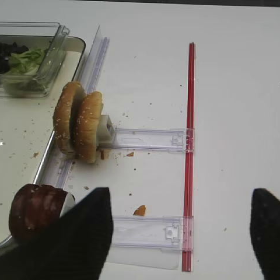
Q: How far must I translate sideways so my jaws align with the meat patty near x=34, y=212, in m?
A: 0.143 m left
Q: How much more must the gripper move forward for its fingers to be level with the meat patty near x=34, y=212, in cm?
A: Approximately 13.3 cm
